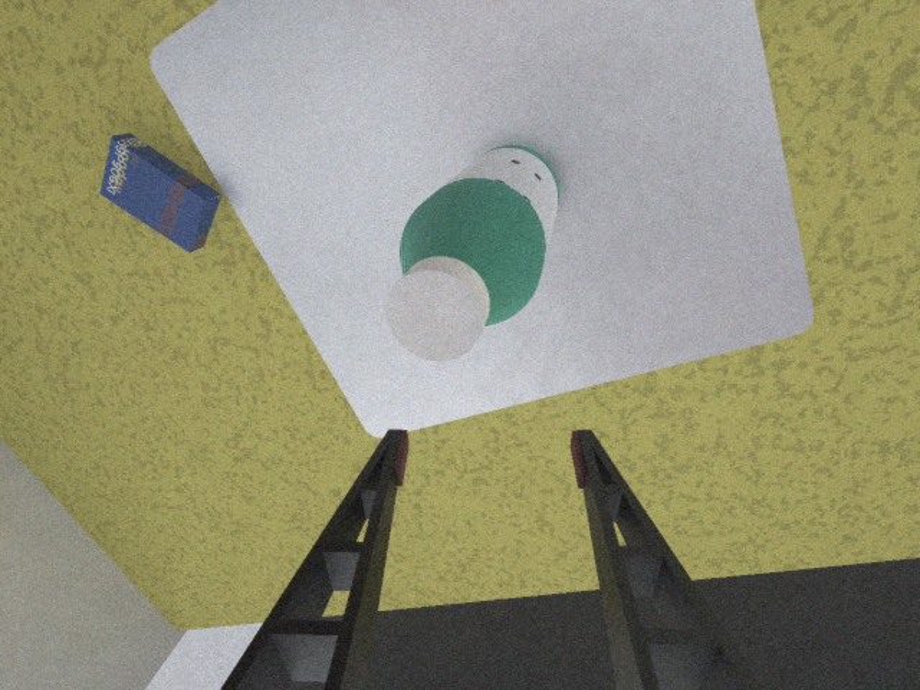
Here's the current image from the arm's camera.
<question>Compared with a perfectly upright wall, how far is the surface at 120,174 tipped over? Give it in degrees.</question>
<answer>roughly 90 deg</answer>
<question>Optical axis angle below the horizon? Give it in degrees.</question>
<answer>roughly 59 deg</answer>
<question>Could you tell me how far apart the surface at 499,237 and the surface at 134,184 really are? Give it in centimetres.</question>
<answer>roughly 28.9 cm</answer>
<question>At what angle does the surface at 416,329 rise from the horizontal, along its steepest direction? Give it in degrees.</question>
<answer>roughly 0 deg</answer>
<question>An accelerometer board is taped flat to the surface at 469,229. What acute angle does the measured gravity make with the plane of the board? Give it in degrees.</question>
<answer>roughly 24 deg</answer>
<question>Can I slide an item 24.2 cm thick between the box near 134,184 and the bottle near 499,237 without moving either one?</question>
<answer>no</answer>
